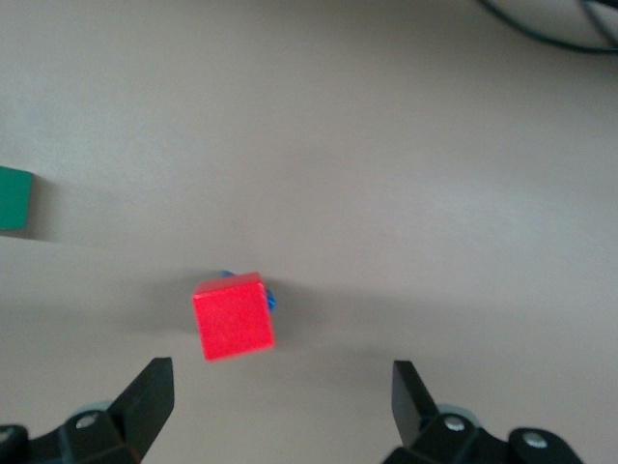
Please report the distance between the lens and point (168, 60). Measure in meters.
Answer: 0.339 m.
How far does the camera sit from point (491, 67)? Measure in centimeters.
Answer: 39.6 cm.
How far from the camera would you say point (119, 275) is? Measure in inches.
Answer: 13.3 in.
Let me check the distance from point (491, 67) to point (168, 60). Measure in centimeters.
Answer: 32.8 cm.
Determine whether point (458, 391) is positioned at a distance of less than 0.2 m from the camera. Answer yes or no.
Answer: No.
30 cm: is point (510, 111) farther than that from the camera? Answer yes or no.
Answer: Yes.
